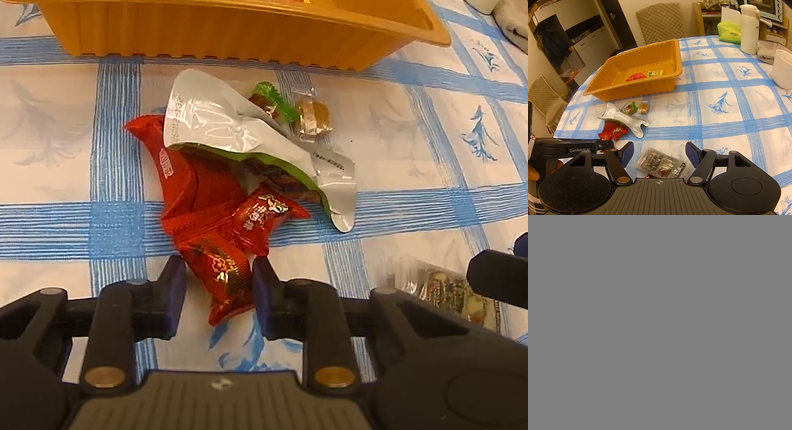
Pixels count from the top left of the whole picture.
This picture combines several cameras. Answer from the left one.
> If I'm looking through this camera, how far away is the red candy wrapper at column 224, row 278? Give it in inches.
approximately 6.2 in
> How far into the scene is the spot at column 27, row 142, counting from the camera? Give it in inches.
approximately 6.9 in
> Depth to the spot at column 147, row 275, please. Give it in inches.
approximately 6.7 in
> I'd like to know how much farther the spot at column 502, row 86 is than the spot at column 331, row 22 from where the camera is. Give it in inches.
approximately 6.5 in
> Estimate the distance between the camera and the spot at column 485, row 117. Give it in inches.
approximately 12.3 in
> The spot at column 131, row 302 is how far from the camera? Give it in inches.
approximately 3.5 in
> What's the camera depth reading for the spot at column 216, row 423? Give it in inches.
approximately 2.1 in
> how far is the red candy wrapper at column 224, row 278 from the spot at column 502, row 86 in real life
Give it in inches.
approximately 14.8 in
